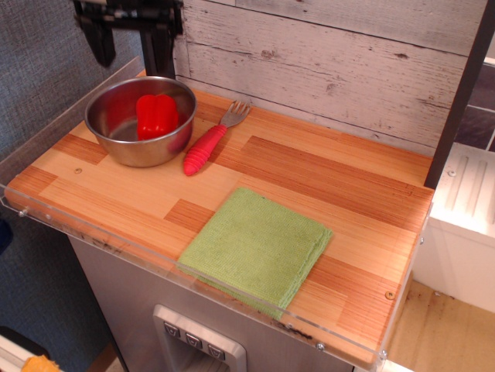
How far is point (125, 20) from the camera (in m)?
0.428
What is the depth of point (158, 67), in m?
0.451
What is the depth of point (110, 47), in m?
0.461
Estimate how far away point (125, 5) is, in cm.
40.9
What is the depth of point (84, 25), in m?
0.425
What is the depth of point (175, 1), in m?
0.417
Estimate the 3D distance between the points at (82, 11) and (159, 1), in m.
0.075
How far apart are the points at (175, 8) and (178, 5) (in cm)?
0.3
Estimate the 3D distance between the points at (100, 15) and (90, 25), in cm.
1.6
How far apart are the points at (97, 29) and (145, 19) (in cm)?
4.4
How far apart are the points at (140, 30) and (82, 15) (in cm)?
5.5
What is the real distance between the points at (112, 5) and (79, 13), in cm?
4.2
